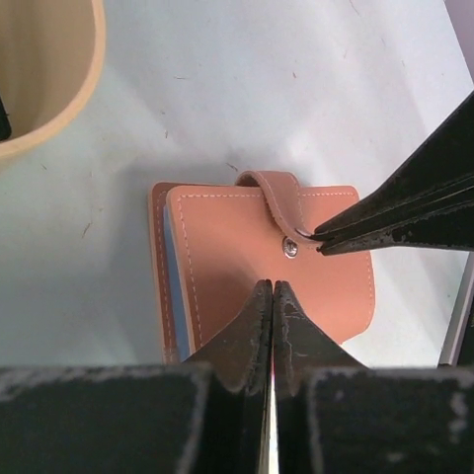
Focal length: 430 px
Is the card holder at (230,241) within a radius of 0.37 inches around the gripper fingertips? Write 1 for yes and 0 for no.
0
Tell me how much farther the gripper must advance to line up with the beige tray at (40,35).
3.2 centimetres
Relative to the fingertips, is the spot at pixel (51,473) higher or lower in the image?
lower
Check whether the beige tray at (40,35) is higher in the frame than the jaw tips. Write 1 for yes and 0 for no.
1
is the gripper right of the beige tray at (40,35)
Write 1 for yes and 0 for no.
1
